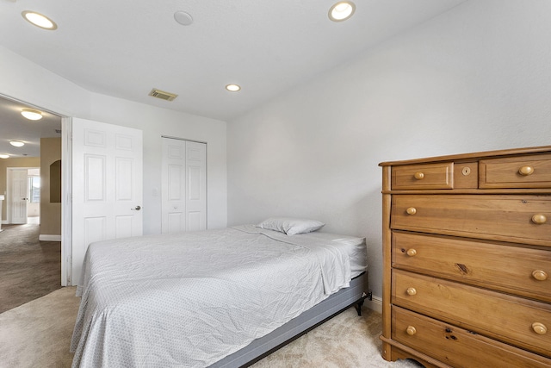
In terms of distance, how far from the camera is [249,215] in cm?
387

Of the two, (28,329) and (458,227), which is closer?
(458,227)

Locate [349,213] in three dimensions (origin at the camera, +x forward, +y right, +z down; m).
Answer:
(2.43, 0.77, 0.31)

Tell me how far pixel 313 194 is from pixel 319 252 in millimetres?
1131

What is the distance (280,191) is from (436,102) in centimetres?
203

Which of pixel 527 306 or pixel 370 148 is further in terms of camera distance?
pixel 370 148

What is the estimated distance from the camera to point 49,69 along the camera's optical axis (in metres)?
2.61

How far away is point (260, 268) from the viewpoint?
1.42m

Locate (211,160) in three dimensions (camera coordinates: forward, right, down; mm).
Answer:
(4320, -1200, -435)

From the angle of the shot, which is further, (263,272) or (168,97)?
(168,97)

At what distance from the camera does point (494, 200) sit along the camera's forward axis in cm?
117

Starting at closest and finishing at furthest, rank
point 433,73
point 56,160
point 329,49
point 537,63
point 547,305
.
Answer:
point 547,305, point 537,63, point 433,73, point 329,49, point 56,160

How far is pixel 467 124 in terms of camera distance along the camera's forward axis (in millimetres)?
1714

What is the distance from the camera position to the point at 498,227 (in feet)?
3.77

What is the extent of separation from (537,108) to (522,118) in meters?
0.08

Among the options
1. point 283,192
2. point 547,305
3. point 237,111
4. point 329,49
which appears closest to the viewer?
point 547,305

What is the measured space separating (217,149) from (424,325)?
3896 mm

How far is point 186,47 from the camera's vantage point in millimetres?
2223

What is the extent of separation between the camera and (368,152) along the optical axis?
229cm

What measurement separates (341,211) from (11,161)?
11.8 m

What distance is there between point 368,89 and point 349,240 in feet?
4.90

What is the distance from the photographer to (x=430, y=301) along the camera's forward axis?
137 cm

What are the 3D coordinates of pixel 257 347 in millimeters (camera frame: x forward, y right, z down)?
(1352, -103, 957)
